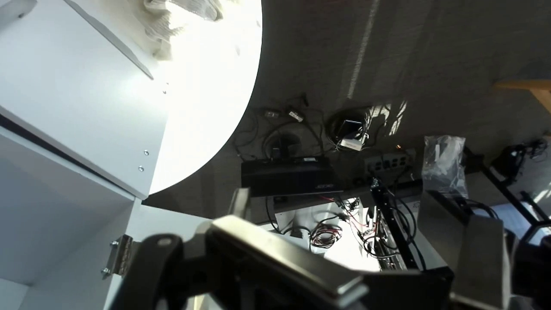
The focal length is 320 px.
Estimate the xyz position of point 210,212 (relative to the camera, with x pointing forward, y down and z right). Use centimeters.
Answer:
(209.6, 37.0, -44.3)

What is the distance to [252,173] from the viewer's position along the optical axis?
64.84 inches

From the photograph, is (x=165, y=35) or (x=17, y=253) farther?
(x=165, y=35)

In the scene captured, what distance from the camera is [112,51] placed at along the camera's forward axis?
0.484 metres

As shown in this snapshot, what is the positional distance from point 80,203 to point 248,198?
32.8 centimetres

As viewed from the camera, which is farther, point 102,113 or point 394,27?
point 394,27

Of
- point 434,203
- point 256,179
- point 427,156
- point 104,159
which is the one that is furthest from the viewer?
point 427,156

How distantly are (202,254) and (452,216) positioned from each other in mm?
100

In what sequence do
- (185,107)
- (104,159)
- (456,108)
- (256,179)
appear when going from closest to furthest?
1. (104,159)
2. (185,107)
3. (256,179)
4. (456,108)

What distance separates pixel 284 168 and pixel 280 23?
71.7cm

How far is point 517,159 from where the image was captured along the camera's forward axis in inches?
80.27

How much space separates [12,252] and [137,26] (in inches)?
15.79

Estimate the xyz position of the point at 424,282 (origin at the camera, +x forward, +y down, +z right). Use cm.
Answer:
(9.3, 3.7, 4.3)

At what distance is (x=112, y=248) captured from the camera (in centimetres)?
35.3

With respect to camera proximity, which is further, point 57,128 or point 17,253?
point 17,253

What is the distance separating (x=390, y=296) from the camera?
88 mm

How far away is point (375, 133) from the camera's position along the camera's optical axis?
181.9cm

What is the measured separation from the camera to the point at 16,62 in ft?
1.077

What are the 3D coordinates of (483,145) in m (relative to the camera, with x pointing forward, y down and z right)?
(1.990, -0.070, 1.301)

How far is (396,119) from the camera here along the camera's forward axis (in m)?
1.769

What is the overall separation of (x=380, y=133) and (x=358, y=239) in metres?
0.768

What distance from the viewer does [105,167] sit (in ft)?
1.181

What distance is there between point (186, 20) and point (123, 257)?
1.271ft
